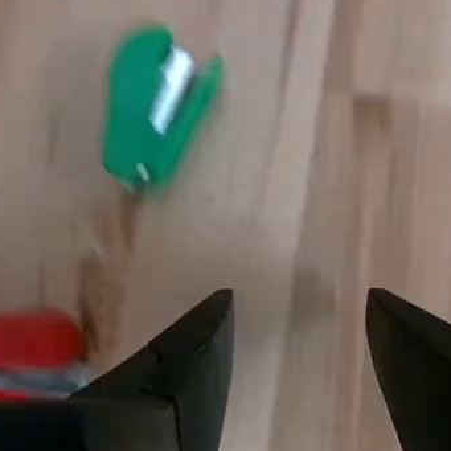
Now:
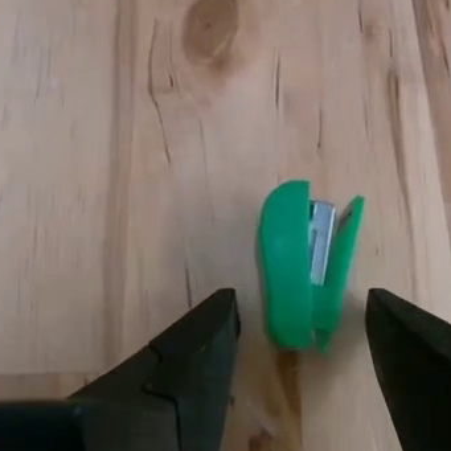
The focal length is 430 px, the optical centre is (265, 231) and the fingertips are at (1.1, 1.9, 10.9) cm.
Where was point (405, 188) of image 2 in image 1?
[287, 64]
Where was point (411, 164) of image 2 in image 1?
[301, 39]
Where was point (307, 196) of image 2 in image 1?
[167, 42]
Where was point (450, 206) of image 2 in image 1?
[326, 92]
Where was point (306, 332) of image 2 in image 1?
[133, 163]
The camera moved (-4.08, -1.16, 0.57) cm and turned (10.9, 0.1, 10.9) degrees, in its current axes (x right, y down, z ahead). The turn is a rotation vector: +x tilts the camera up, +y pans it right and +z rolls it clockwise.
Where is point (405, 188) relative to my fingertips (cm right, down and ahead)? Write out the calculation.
Match in image 1: (287, 64)
Lens distortion: small
With the camera's turn undone = (287, 64) rotated by (-10.9, -0.1, -10.9) degrees = (262, 151)
Disparity in x = 262 − 405 = -143 px
Pixels from centre = 262 − 265 = -3 px
Depth = (focal length × move right − pixels from centre × move ahead) / disparity = (430 × (-4.08) − (-3) × 0.57) / (-143) = (-1754.4 − (-1.71)) / (-143) = -1752.69 / (-143) = 12.3 cm
Right of the camera = (x − centre x) × depth / focal length = (405 − 265) × 12.3 / 430 = 4.0 cm
Down from the camera = (y − centre y) × depth / focal length = (188 − 231) × 12.3 / 430 = -1.2 cm
Offset = (right, down, depth) − fingertips = (4.0, -1.2, 12.3) − (1.1, 1.9, 10.9) = (2.9, -3.1, 1.4) cm
Is that point where the fingertips would close? no
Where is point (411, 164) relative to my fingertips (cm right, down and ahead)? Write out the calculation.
Match in image 1: (301, 39)
Lens distortion: small
With the camera's turn undone = (301, 39) rotated by (-10.9, -0.1, -10.9) degrees = (271, 127)
Disparity in x = 271 − 411 = -140 px
Pixels from centre = 271 − 265 = 6 px
Depth = (focal length × move right − pixels from centre × move ahead) / disparity = (430 × (-4.08) − 6 × 0.57) / (-140) = (-1754.4 − 3.42) / (-140) = -1757.82 / (-140) = 12.6 cm
Right of the camera = (x − centre x) × depth / focal length = (411 − 265) × 12.6 / 430 = 4.3 cm
Down from the camera = (y − centre y) × depth / focal length = (164 − 231) × 12.6 / 430 = -2.0 cm
Offset = (right, down, depth) − fingertips = (4.3, -2.0, 12.6) − (1.1, 1.9, 10.9) = (3.2, -3.9, 1.7) cm
Is that point where the fingertips would close? no
